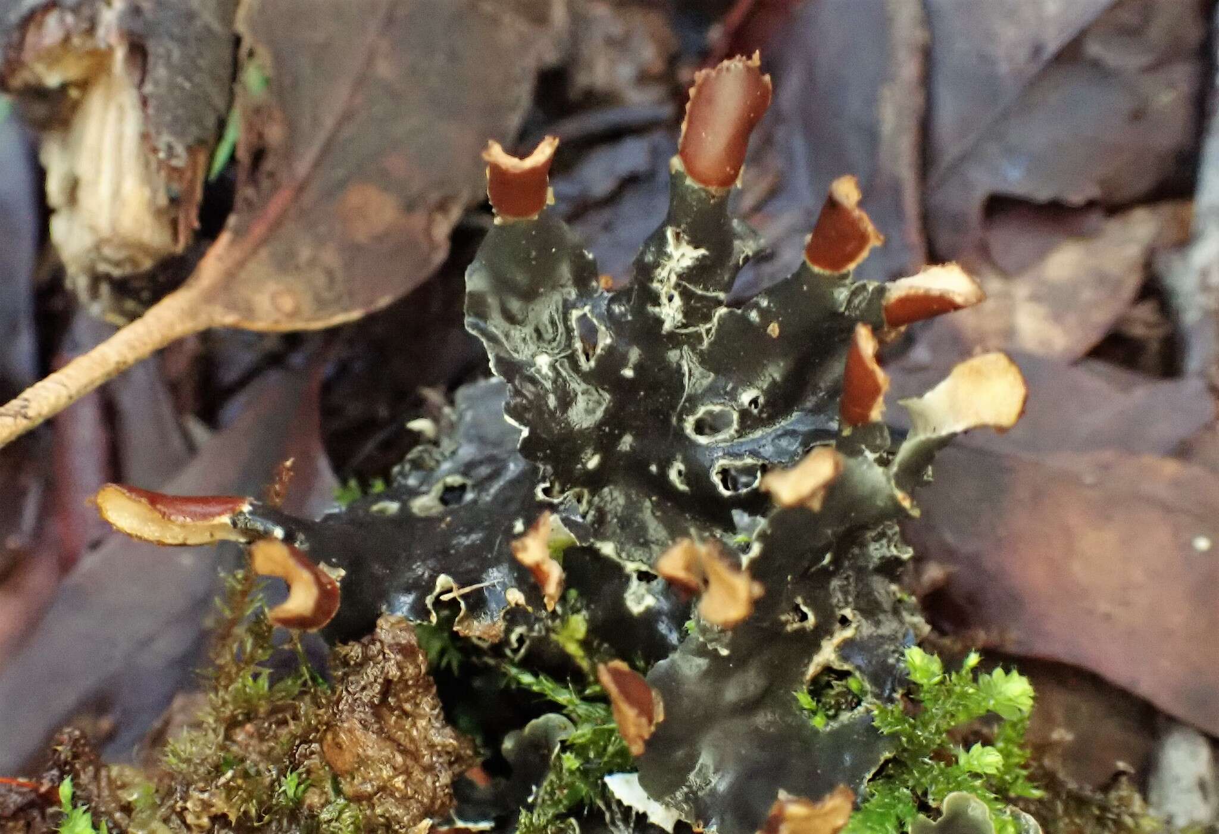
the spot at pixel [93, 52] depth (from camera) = 73 millimetres
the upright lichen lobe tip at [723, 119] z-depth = 56 millimetres
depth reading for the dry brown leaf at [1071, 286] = 78 millimetres
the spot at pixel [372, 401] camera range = 83 millimetres
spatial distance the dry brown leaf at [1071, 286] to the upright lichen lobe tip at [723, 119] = 31 millimetres
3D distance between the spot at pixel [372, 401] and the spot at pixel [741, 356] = 30 millimetres
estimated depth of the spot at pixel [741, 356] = 61 millimetres
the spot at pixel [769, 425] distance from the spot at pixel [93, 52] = 40 millimetres
